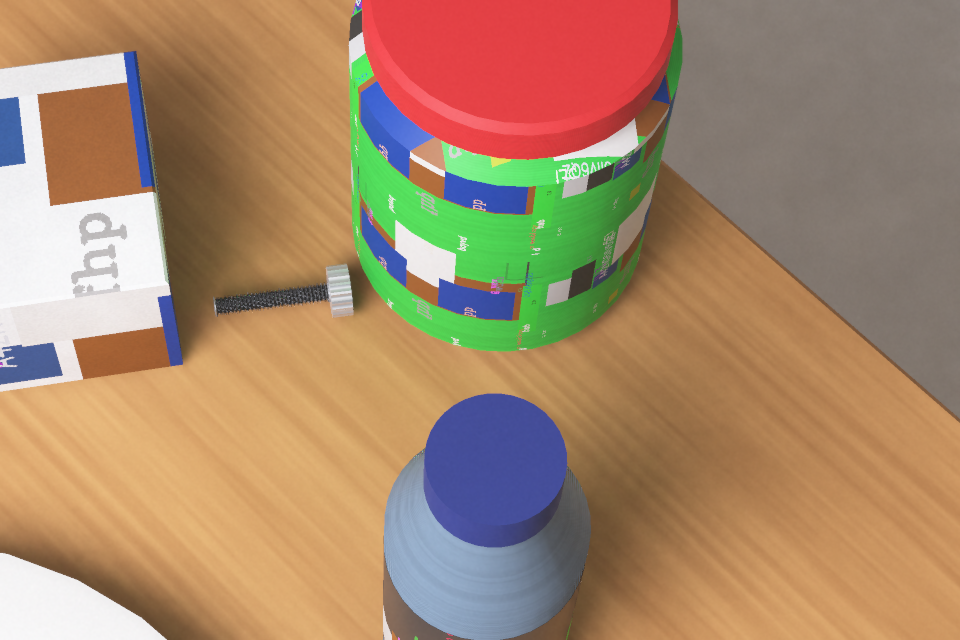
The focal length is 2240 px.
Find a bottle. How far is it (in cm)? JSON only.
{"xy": [485, 529], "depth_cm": 46.6}
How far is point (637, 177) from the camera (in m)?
0.56
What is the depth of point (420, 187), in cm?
54.6
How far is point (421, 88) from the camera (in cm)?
51.9
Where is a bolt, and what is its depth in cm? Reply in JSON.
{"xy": [298, 296], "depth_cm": 61.4}
